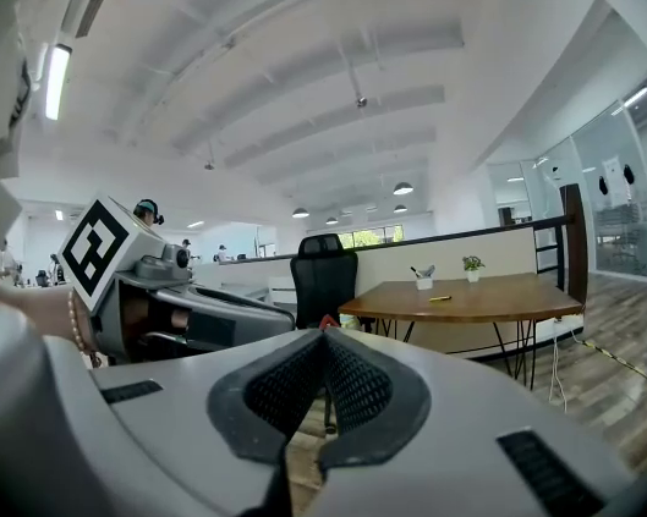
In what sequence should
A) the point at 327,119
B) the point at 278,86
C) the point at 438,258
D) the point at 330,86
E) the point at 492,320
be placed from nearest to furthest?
the point at 492,320 → the point at 438,258 → the point at 278,86 → the point at 330,86 → the point at 327,119

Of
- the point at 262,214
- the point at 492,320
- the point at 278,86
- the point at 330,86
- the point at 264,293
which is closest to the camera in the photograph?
the point at 492,320

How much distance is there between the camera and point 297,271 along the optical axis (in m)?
1.426

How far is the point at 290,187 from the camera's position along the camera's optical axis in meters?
5.717

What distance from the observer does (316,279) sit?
4.557 feet

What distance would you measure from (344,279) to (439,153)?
4.603 meters

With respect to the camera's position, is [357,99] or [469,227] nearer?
[357,99]

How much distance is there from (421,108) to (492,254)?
3.549 m

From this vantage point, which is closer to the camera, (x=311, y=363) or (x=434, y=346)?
(x=311, y=363)

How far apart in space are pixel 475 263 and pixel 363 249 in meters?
0.770

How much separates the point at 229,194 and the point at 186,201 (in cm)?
120.1

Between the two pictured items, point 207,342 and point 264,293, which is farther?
point 264,293

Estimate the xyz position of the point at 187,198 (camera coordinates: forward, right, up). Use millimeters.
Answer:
(4008, -3543, 1456)

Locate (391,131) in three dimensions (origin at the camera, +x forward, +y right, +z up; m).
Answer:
(3.498, 1.596, 2.915)

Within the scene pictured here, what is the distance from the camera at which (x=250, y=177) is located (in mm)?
5071

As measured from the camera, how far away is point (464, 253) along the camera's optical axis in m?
1.129

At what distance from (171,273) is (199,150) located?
4.677m

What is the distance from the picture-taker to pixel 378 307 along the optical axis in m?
0.846

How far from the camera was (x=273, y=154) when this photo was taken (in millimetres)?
4077

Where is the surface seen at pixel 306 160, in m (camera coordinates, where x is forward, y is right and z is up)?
(4.492, -0.474, 2.607)

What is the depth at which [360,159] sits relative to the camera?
454.8 cm

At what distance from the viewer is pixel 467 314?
55.2cm

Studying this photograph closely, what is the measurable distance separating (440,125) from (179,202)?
21.829 feet
